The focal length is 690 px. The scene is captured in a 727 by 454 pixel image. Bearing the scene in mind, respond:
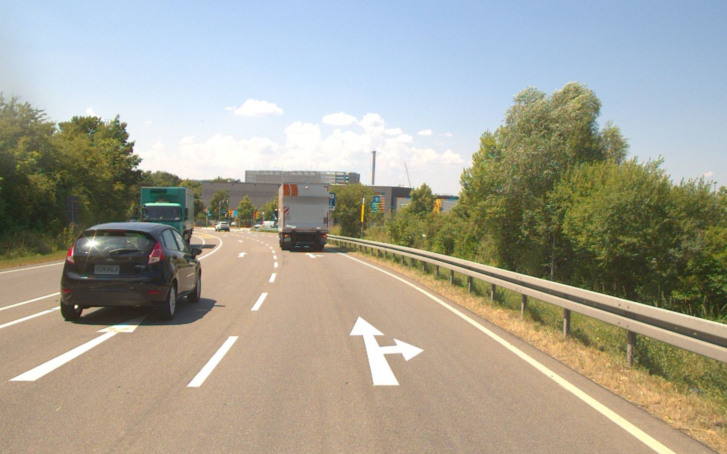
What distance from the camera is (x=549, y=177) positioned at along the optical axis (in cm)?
3630

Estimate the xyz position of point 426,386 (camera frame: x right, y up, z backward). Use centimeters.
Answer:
(60, -146, -667)

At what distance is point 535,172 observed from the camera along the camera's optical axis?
3634 cm

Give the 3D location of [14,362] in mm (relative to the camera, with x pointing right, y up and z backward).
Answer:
(-3740, -1391, -7421)

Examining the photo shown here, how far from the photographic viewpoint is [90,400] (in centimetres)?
609

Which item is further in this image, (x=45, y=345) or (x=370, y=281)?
(x=370, y=281)

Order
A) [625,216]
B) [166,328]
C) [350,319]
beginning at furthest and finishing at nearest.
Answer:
1. [625,216]
2. [350,319]
3. [166,328]

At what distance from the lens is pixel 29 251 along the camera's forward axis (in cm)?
2976

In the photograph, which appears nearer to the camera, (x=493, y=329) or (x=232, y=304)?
(x=493, y=329)

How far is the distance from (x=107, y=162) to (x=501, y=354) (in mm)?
56006

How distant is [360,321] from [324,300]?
302 centimetres

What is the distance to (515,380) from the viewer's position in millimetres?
7042

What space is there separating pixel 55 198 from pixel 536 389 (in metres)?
35.5

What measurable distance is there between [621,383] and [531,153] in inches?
1201

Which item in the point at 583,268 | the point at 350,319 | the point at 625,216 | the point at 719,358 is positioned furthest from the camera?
the point at 583,268

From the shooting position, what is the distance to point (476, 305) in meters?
13.2

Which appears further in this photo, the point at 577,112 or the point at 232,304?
the point at 577,112

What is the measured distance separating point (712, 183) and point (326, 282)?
18502 millimetres

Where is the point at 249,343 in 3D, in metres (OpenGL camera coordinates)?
(-1.46, -1.43, -8.92)

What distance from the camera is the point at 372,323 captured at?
10.9 metres

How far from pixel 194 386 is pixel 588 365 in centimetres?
424

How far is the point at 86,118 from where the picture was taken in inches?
2530

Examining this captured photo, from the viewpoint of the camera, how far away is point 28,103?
40.0 metres
